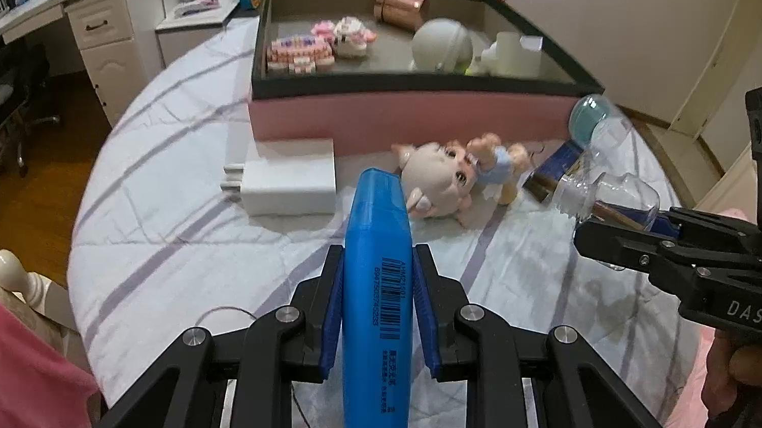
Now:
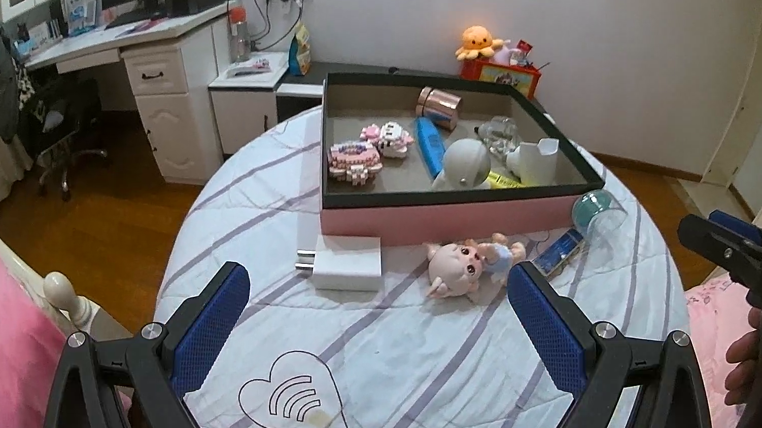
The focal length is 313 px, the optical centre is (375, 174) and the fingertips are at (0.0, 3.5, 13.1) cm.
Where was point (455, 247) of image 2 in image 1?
[437, 147]
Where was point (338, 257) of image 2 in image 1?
[275, 168]
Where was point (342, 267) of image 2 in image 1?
[282, 181]
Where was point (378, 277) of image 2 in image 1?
[332, 193]
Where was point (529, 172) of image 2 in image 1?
[511, 70]
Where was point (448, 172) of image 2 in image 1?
[419, 60]
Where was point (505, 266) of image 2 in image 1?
[503, 174]
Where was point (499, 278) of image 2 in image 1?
[493, 194]
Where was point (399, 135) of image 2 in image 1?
[357, 29]
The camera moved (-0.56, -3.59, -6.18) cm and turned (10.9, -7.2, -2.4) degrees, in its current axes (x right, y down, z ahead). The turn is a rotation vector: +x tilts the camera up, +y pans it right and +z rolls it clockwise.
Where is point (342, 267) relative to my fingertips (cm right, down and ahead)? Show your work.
Same point in image 1: (282, 181)
Lens distortion: too large to triangulate
Depth by eye ≈ 21.6 cm
Right of the camera ≈ -2.3 cm
Down from the camera ≈ 6.7 cm
From the fingertips = (right, down, depth) − fingertips = (-2.3, 6.7, 21.6) − (0.0, 3.5, 13.1) = (-2.3, 3.2, 8.5) cm
Between the fingers? no
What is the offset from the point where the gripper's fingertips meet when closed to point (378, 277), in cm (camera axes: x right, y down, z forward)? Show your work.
Same point in image 1: (332, 193)
Lens distortion: too large to triangulate
Depth by eye ≈ 21.4 cm
Right of the camera ≈ 0.3 cm
Down from the camera ≈ 7.3 cm
From the fingertips = (right, down, depth) − fingertips = (0.3, 7.3, 21.4) − (0.0, 3.5, 13.1) = (0.3, 3.8, 8.3) cm
Between the fingers? no
